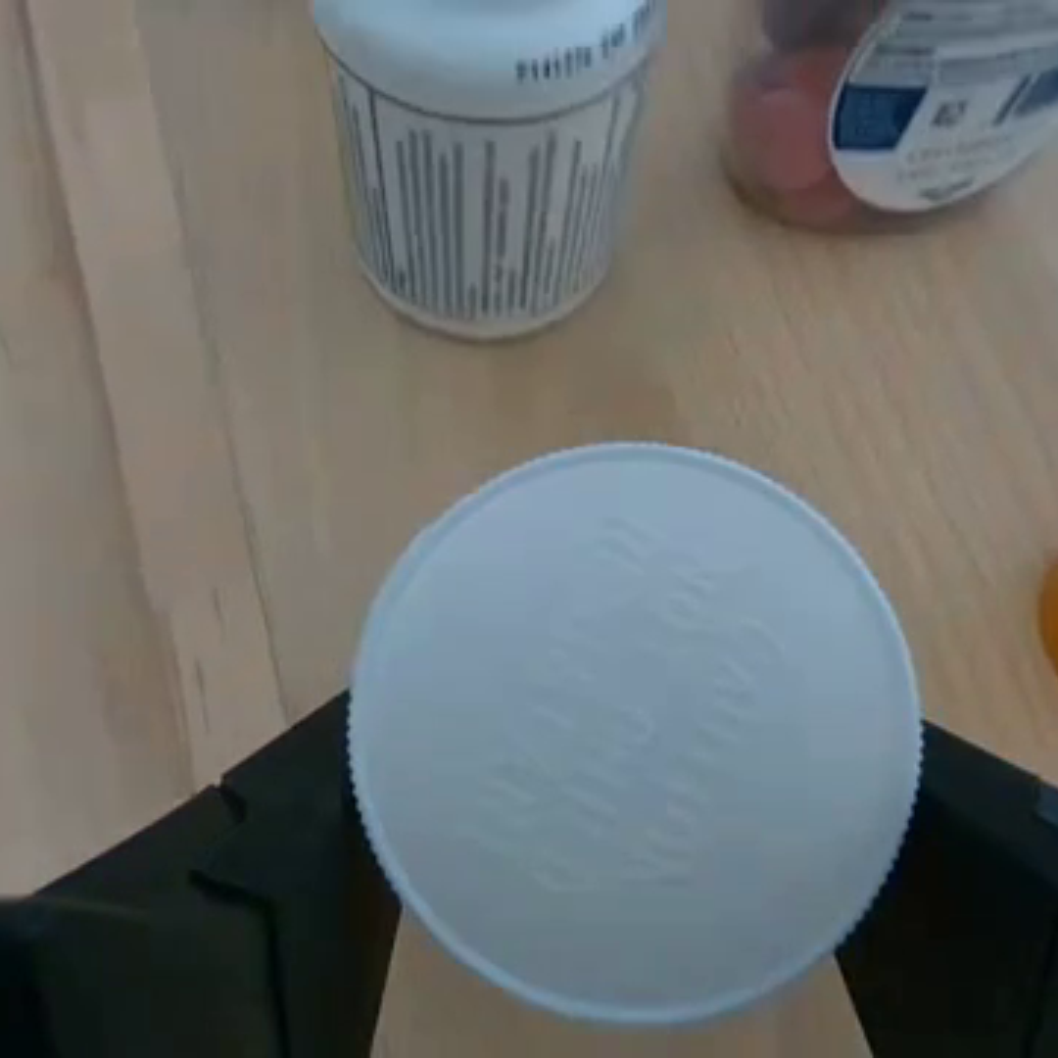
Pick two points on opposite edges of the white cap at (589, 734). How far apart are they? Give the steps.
True size: about 4.5 cm
Endpoints: (351, 734), (918, 734)
Apparent size = 918 - 351 = 567 px
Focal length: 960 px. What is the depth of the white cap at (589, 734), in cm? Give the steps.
Depth = focal length * true size / apparent size = 960 * 4.5 / 567 = 7.6 cm
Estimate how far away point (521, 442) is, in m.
0.173
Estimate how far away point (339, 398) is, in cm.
17.5
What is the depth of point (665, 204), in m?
0.193
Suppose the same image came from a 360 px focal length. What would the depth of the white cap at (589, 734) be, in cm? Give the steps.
Depth = focal length * true size / apparent size = 360 * 4.5 / 567 = 2.9 cm
